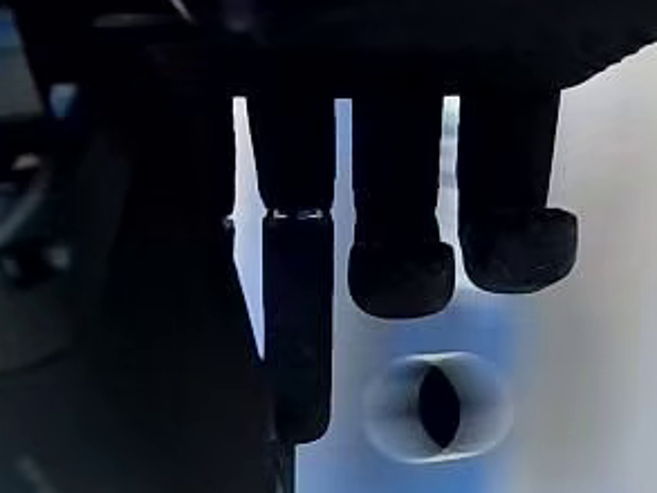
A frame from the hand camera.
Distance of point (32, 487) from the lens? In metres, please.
0.055 metres.

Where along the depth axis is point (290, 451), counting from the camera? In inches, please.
4.5 inches.

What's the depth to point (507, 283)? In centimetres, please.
11.3 centimetres.

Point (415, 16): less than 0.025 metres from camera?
No.

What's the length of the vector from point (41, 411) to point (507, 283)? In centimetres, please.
8.1 centimetres.

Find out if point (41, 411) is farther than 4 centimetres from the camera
Yes.

